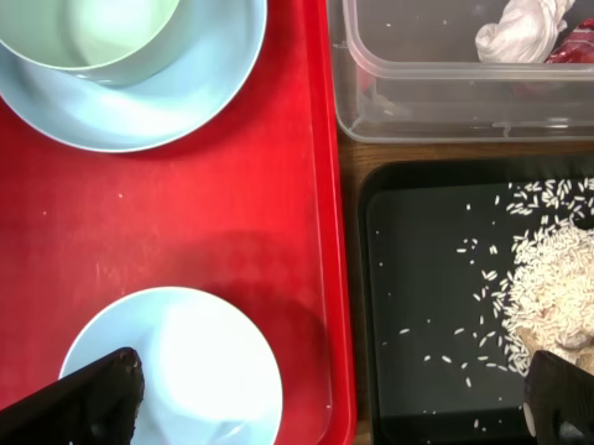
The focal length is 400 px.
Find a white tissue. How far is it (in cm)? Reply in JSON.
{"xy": [524, 31], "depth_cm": 24.2}
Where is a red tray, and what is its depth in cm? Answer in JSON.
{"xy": [129, 210], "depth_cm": 26.2}
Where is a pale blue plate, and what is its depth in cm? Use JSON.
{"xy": [189, 105], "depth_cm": 26.9}
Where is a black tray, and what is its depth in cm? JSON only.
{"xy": [437, 286], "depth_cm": 26.1}
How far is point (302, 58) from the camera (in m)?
0.275
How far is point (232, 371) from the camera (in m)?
0.248
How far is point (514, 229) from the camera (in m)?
0.265
